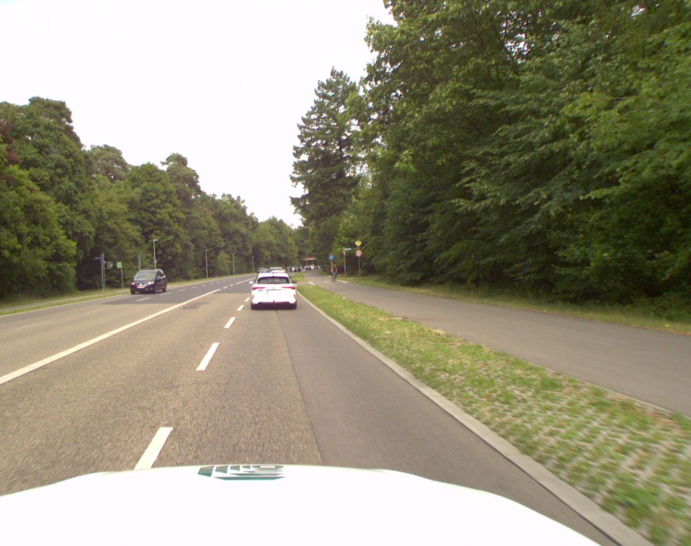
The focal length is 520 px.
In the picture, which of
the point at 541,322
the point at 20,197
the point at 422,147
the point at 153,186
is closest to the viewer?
the point at 541,322

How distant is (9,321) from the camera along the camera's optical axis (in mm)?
15399

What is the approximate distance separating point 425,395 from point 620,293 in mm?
10711

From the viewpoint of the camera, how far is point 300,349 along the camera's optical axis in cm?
999

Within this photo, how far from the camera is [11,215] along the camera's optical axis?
82.8 feet

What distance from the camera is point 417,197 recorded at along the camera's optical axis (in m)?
33.1

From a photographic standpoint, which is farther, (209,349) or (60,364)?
(209,349)

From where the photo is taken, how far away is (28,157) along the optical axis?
116 ft

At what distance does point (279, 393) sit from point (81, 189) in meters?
42.5

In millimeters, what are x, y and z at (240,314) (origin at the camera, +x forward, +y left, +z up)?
(17408, 3655, -1413)

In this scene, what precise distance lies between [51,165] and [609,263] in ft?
125

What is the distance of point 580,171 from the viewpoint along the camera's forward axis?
16.2 meters

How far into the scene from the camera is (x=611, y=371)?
7.85 metres

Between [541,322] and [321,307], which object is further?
[321,307]

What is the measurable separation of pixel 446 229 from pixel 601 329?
57.4 ft

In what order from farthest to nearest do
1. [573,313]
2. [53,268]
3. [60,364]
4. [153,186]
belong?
[153,186]
[53,268]
[573,313]
[60,364]

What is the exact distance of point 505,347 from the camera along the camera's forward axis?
997 cm

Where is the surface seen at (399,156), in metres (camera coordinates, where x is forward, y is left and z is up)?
(23.09, -2.04, 4.89)

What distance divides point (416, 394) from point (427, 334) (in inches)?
206

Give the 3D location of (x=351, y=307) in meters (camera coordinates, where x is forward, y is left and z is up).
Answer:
(19.21, -0.04, -1.22)

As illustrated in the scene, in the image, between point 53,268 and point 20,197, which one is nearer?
point 20,197

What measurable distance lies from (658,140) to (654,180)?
5.14ft

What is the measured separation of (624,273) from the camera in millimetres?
15496
